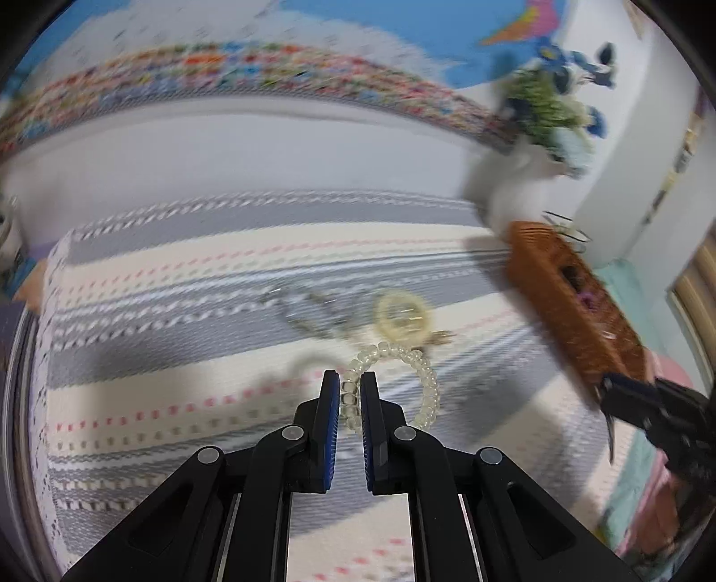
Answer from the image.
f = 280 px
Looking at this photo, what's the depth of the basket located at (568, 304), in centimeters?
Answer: about 23.6 centimeters
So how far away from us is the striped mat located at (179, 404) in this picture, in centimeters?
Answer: about 14.0 centimeters
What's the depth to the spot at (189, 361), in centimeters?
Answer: about 16.1 centimeters
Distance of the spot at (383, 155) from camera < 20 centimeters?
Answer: no
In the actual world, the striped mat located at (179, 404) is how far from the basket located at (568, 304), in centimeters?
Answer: about 36.4 centimeters
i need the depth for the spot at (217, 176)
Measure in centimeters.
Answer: about 24.7 centimeters
